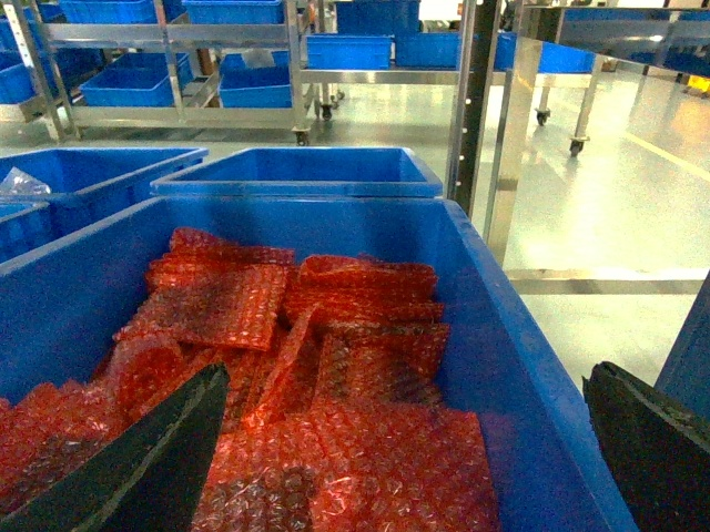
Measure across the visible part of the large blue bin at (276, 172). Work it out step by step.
Real span ≈ 35.2 cm
Edges: (180, 172), (433, 172)
Apparent span = 433 − 180 = 253 px
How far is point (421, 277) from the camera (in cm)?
43.3
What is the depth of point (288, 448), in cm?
24.3
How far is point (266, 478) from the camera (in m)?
0.23
